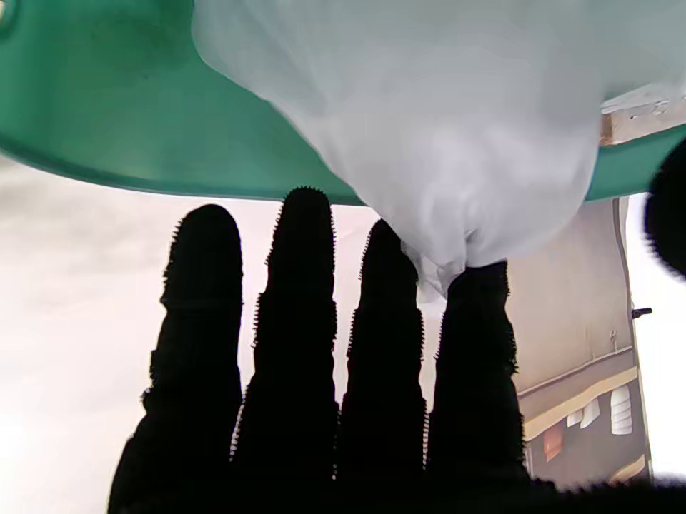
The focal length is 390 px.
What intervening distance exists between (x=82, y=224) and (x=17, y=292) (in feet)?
0.22

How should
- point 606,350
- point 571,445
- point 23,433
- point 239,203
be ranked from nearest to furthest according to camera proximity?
point 23,433 < point 239,203 < point 571,445 < point 606,350

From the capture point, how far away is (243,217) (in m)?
0.42

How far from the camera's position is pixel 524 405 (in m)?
0.59

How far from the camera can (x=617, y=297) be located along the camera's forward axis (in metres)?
0.89

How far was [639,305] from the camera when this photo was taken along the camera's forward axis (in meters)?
0.96

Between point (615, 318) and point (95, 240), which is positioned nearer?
point (95, 240)

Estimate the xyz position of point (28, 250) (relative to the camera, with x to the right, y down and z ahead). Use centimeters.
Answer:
(-24.4, -0.5, 32.3)

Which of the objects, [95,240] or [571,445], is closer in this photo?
[95,240]

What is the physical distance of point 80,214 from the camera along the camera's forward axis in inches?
13.47

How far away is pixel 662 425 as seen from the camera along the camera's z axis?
2.934 feet

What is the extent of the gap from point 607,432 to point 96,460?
2.921 ft

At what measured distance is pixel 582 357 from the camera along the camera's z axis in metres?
0.74

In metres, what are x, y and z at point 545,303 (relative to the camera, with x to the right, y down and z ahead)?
(0.367, 0.083, 0.677)

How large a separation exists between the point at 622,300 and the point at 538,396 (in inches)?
18.78

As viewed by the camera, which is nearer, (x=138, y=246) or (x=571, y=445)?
(x=138, y=246)

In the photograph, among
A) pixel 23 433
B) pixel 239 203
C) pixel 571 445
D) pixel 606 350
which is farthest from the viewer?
pixel 606 350

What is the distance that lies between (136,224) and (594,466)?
87.2 centimetres

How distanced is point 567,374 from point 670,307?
500 mm

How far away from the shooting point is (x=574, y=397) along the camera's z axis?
0.69 metres

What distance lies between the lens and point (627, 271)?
95.2cm

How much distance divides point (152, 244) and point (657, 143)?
378 millimetres

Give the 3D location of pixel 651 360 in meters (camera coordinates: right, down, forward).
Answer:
(0.791, 0.265, 0.933)
